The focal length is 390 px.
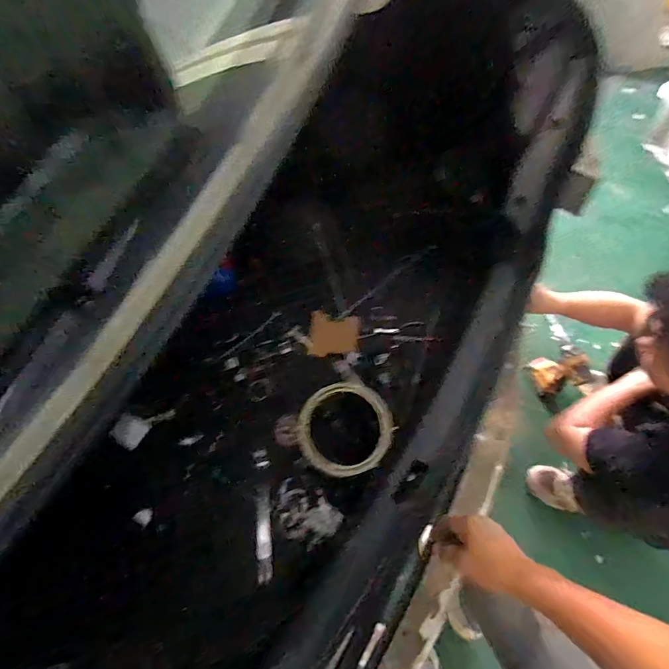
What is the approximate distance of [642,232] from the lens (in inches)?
63.17

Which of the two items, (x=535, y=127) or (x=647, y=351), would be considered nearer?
(x=535, y=127)

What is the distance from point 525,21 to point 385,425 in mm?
645

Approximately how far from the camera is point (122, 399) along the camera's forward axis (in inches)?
31.65

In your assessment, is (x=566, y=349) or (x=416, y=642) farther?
(x=566, y=349)

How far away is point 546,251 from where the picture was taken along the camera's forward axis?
2.349 ft

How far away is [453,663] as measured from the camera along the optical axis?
1.022 m

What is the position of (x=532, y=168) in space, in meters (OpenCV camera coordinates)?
(0.337, -0.282, 0.666)

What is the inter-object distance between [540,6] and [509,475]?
1.155 m

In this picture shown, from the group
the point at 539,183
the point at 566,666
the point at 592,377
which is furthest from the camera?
the point at 592,377

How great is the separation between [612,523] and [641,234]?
1183mm

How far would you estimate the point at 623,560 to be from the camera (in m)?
1.066

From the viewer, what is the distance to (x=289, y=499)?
2.594 feet

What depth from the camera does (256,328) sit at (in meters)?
0.929

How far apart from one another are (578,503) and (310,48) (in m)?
1.270

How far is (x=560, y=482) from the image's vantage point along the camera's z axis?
1129mm

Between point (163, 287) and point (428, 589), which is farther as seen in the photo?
point (428, 589)

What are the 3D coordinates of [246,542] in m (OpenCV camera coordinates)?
(-0.168, 0.399, 0.749)

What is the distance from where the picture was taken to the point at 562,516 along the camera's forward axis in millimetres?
1160

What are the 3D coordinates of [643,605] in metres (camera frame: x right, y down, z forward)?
(0.823, 0.721, 1.042)

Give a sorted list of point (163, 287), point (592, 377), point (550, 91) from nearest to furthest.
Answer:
1. point (163, 287)
2. point (550, 91)
3. point (592, 377)

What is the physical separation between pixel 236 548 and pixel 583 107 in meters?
0.935

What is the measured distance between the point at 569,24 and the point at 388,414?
61.7 cm
